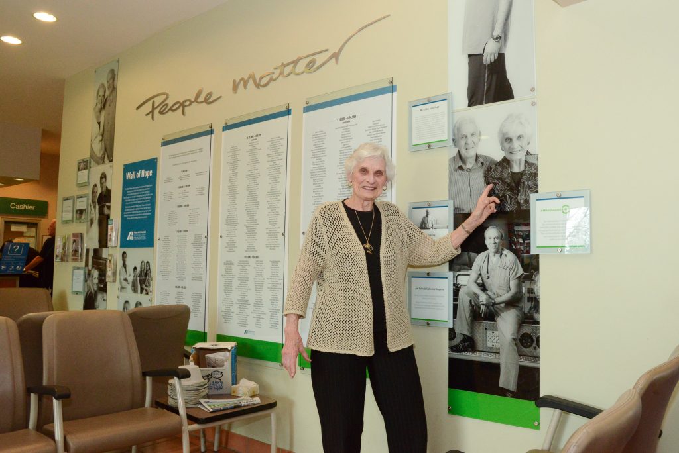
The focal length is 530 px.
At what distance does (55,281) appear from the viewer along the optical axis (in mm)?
5500

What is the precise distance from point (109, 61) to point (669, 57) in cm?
466

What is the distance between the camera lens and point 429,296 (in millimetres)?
2568

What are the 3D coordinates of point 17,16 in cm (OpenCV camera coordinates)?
(-255, -166, 424)

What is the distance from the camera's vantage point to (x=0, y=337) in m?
2.43

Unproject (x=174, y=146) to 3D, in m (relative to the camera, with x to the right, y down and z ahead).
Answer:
(-1.30, -0.63, 4.20)

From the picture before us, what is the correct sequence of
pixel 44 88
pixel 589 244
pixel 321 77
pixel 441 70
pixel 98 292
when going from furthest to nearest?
pixel 44 88 → pixel 98 292 → pixel 321 77 → pixel 441 70 → pixel 589 244

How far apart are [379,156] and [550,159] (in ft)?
2.34

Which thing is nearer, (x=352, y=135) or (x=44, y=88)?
(x=352, y=135)

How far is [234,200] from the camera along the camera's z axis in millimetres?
3641

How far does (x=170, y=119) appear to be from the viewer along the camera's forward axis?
429cm

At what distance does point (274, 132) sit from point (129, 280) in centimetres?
204

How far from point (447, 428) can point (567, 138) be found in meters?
1.38

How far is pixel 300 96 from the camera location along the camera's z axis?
3275 mm

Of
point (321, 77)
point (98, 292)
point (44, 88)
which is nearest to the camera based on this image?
point (321, 77)

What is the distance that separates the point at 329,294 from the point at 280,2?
2172 millimetres

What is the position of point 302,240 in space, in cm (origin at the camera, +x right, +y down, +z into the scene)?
(-22, 8, 317)

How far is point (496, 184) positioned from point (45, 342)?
7.43ft

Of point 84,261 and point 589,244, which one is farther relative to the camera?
point 84,261

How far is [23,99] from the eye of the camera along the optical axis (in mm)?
6438

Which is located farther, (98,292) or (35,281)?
(35,281)

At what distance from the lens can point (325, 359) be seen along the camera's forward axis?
222cm

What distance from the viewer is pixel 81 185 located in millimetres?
5281
